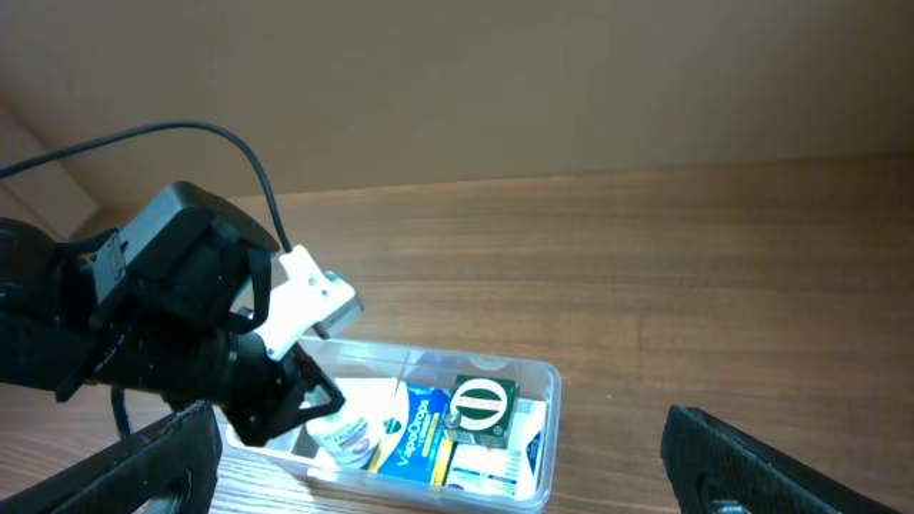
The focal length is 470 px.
grip width for the green Zam-Buk box at column 477, row 421 (cm): 6
Distance (the container at column 350, row 359, the green Zam-Buk box at column 477, row 421) (cm): 16
